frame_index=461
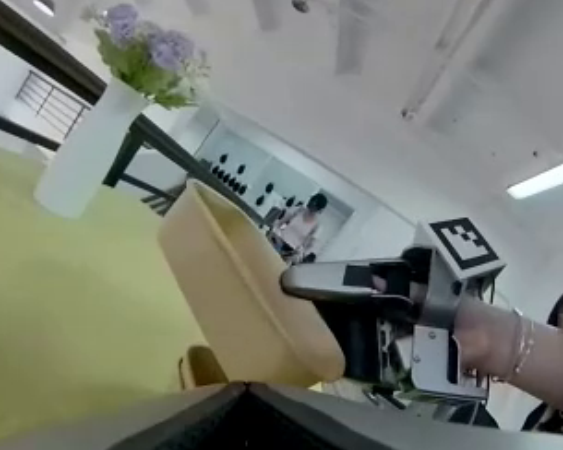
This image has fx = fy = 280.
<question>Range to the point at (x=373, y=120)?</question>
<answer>In camera coordinates, the point at (x=373, y=120) has a depth of 3.85 metres.</answer>
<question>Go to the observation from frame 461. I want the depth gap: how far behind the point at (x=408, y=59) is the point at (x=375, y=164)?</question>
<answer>The depth gap between the point at (x=408, y=59) and the farther point at (x=375, y=164) is 0.82 metres.</answer>
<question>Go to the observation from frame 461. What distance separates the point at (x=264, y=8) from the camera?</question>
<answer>The distance between the lens and the point at (x=264, y=8) is 3.51 metres.</answer>
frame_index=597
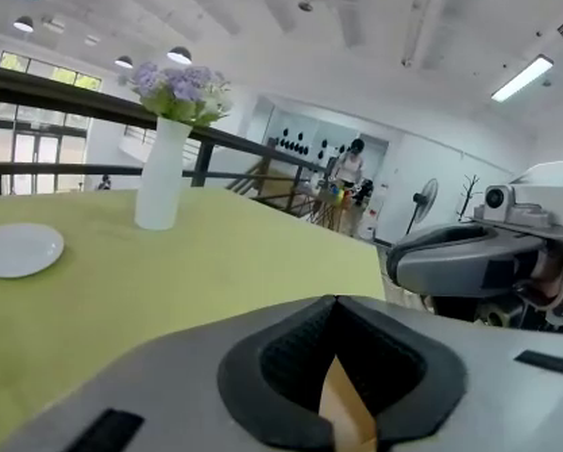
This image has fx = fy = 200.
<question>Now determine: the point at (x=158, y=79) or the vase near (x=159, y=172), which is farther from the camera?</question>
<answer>Between the point at (x=158, y=79) and the vase near (x=159, y=172), the one lying at greater depth is the vase near (x=159, y=172).</answer>
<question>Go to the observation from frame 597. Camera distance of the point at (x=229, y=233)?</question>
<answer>The scene depth at the point at (x=229, y=233) is 0.55 metres.</answer>
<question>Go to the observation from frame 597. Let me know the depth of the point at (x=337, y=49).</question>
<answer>Looking through the camera, the point at (x=337, y=49) is about 3.01 metres away.</answer>
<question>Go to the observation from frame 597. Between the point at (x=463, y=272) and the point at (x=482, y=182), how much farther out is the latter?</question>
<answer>The additional distance from the camera to the point at (x=482, y=182), beyond the point at (x=463, y=272), is 2.27 metres.</answer>
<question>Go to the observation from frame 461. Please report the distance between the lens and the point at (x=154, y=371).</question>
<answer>Measured from the camera, the point at (x=154, y=371) is 0.22 metres away.</answer>
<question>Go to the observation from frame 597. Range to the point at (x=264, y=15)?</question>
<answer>The z-distance from the camera to the point at (x=264, y=15) is 2.79 metres.</answer>
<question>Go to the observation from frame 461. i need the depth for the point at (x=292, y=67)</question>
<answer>The point at (x=292, y=67) sits 4.06 metres from the camera.</answer>
